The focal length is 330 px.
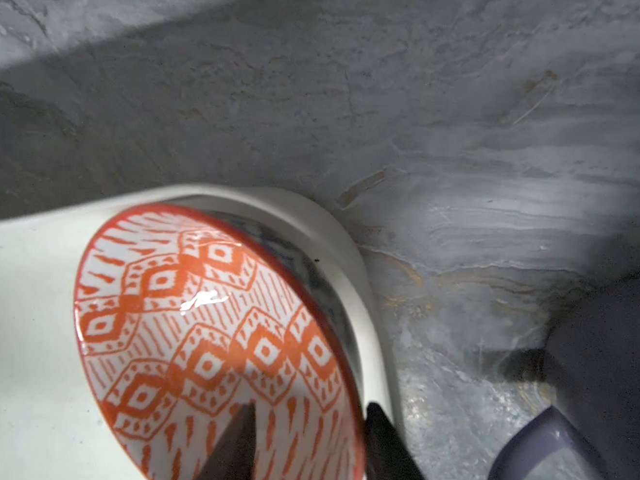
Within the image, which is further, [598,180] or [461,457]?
[461,457]

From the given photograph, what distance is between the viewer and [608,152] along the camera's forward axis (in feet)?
0.43

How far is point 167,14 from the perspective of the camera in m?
0.15

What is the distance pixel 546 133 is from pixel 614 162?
2.8 cm

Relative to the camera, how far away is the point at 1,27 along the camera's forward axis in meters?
0.17

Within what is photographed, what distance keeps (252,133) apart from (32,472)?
266 millimetres

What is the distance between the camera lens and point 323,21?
0.458ft

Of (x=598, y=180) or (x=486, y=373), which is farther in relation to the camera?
(x=486, y=373)

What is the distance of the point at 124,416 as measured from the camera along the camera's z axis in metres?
0.13

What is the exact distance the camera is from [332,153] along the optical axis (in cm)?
14.9

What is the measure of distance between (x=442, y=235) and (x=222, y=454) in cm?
11.8

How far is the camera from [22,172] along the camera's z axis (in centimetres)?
17.8

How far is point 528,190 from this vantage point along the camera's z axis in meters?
0.14

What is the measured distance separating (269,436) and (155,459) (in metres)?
0.05

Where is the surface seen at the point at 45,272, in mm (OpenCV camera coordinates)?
(-160, 18, 185)

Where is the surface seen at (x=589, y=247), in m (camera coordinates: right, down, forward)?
(0.113, 0.003, 0.140)

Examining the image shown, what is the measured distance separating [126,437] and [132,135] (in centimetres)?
13.1

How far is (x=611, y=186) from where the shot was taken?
0.13 metres

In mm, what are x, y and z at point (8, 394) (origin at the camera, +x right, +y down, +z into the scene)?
(-205, 96, 209)

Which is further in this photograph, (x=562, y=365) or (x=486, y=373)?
(x=486, y=373)
